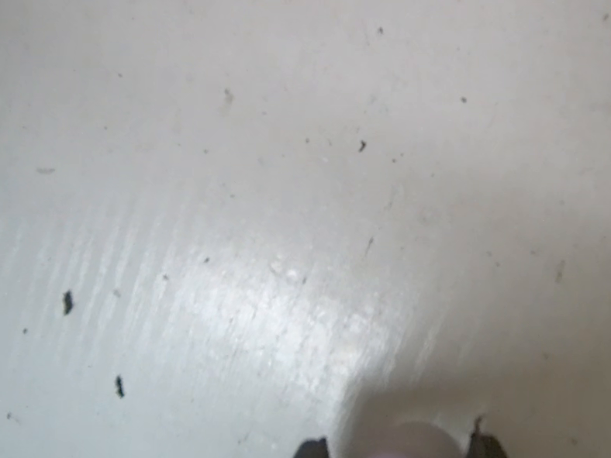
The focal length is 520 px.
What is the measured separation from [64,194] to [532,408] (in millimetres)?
106

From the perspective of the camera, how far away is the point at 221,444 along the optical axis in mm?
119

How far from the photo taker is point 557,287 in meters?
0.09

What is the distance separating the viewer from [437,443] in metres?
0.10

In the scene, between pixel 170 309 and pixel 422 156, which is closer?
pixel 422 156

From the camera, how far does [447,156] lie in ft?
0.30

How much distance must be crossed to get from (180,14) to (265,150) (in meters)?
0.03

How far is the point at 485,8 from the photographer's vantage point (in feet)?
0.28

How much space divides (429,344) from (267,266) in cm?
3.5

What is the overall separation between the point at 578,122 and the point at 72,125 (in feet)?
0.34

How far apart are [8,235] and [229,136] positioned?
0.06m

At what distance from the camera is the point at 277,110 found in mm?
103

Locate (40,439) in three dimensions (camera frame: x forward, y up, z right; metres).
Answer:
(0.137, -0.044, -0.058)

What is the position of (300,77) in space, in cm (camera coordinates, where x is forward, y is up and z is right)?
(10.0, 2.7, 0.0)

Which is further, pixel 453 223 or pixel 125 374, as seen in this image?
pixel 125 374

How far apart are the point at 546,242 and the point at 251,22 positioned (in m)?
0.07

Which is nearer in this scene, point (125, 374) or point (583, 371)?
point (583, 371)

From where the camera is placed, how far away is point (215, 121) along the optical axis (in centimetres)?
10.8

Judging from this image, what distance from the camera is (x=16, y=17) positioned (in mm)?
125

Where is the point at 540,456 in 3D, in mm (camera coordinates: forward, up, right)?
(94, -39, 43)

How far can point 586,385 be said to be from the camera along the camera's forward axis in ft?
0.29
